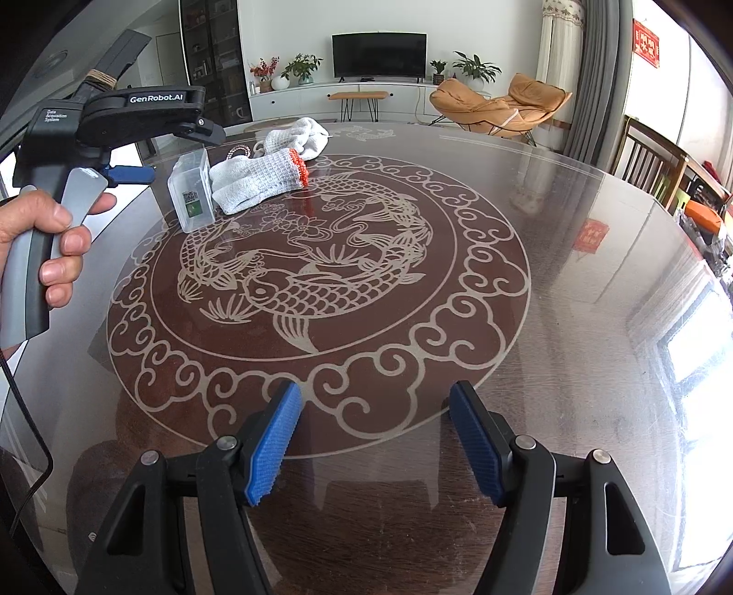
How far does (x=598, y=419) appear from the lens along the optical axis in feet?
0.350

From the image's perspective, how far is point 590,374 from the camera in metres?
0.124

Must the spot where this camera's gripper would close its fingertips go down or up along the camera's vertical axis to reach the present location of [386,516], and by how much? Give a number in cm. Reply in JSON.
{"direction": "down", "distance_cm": 4.4}

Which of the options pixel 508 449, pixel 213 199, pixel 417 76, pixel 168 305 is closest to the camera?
pixel 508 449

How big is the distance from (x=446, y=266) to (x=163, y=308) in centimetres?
19.9

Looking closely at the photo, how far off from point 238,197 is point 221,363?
158 millimetres

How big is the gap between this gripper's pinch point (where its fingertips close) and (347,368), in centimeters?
1.7

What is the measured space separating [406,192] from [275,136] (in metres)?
0.184

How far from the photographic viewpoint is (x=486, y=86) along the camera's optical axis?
1.779 meters

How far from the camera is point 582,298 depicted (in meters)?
0.160

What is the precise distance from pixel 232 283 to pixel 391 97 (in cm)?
268.2

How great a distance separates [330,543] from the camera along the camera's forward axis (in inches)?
3.29

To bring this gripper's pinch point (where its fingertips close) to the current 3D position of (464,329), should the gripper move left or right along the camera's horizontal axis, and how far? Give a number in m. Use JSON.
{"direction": "right", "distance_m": 0.049}

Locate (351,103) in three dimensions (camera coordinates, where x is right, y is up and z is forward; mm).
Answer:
(-183, 1961, 2080)

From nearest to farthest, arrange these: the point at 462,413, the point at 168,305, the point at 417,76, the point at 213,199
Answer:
the point at 462,413 < the point at 168,305 < the point at 213,199 < the point at 417,76

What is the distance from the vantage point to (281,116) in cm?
226.2

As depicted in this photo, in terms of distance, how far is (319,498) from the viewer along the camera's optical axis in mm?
96

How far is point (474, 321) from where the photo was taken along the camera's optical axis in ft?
0.491

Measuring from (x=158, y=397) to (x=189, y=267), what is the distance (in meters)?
0.108

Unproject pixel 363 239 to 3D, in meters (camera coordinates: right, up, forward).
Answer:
(-0.006, 0.053, 0.196)

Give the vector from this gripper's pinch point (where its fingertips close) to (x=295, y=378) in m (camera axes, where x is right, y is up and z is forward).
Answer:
(-0.038, 0.005, 0.002)

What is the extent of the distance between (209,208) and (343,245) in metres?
0.132

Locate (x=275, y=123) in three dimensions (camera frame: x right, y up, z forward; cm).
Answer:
(-93.0, 184.1, 215.6)

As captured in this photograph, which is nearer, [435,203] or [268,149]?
[435,203]

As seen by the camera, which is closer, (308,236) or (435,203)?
(308,236)

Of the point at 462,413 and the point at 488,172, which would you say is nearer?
the point at 462,413

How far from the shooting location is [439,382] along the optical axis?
5.04 inches
